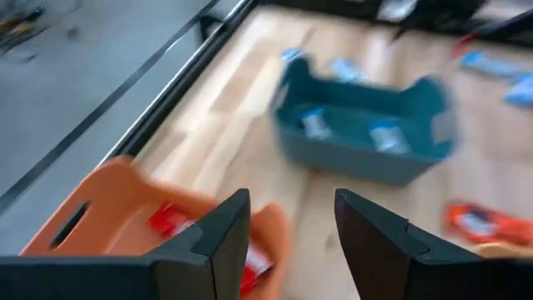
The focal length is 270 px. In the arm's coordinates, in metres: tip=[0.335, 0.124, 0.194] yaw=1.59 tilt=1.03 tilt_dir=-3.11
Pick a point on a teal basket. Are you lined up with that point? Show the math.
Teal basket: at (356, 104)
Spot straight below the gripper: (286, 280)
Error right in the image ≈ 0.114 m
Error up in the image ≈ 0.250 m
Image right, in the arm's axes = (cos(yaw), sin(yaw)) = (cos(1.59), sin(1.59)) = (-0.019, 1.000)
Image up, in the arm's axes = (-sin(yaw), cos(yaw)) = (-1.000, -0.019)
Move = error right × image right + error up × image up = 0.114 × (-0.019, 1.000) + 0.250 × (-1.000, -0.019) = (-0.252, 0.109) m
New position = tip + move = (0.335, 0.124) + (-0.252, 0.109) = (0.083, 0.233) m
Distance to move = √((-0.252)² + 0.109²) = 0.275 m
Lined up (within 0.02 m)? 0.275 ≥ 0.02, so no
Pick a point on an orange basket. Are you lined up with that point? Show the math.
Orange basket: at (106, 211)
Spot straight below the gripper: (286, 280)
Error right in the image ≈ -0.183 m
Error up in the image ≈ 0.075 m
Image right, in the arm's axes = (cos(yaw), sin(yaw)) = (cos(1.59), sin(1.59)) = (-0.019, 1.000)
Image up, in the arm's axes = (-sin(yaw), cos(yaw)) = (-1.000, -0.019)
Move = error right × image right + error up × image up = -0.183 × (-0.019, 1.000) + 0.075 × (-1.000, -0.019) = (-0.072, -0.184) m
New position = tip + move = (0.335, 0.124) + (-0.072, -0.184) = (0.263, -0.060) m
Distance to move = √((-0.072)² + (-0.184)²) = 0.198 m
Lined up (within 0.02 m)? 0.198 ≥ 0.02, so no
